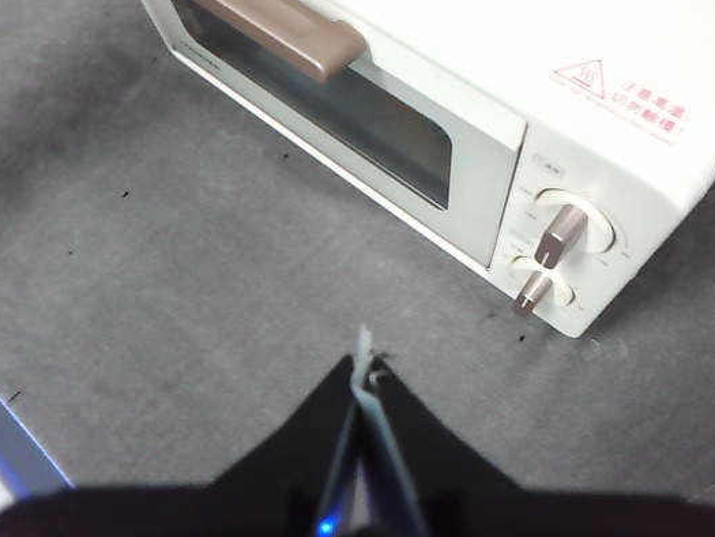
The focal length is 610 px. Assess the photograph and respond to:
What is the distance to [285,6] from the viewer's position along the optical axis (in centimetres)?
26.0

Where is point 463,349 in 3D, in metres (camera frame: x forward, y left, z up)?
(0.395, -0.068, -0.052)

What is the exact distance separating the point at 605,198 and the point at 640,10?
0.072 metres

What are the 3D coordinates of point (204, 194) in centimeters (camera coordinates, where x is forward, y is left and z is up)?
(45.1, 11.2, 5.5)

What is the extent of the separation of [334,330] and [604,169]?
0.227 metres

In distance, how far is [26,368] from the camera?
1.361ft

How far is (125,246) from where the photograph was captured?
44.1cm

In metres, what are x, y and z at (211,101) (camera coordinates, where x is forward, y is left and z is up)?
(0.481, 0.114, 0.131)

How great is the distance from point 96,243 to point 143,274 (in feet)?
0.151

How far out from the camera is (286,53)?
0.853ft

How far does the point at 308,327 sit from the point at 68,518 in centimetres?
35.5

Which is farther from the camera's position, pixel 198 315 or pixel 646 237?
pixel 198 315

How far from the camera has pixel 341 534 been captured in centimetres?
9.8

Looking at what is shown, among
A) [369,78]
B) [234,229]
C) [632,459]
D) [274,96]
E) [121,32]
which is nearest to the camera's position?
[369,78]

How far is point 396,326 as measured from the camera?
0.404m

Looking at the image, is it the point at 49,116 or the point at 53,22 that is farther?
the point at 53,22

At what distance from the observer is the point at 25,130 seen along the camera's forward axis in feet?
1.592

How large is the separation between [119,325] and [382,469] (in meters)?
0.361

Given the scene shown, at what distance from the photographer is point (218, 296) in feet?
1.383

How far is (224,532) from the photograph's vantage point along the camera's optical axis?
0.176 ft

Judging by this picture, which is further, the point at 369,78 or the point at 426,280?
the point at 426,280

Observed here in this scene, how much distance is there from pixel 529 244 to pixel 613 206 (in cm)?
7.1

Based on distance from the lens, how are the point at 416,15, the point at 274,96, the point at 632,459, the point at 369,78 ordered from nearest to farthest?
the point at 416,15, the point at 369,78, the point at 632,459, the point at 274,96
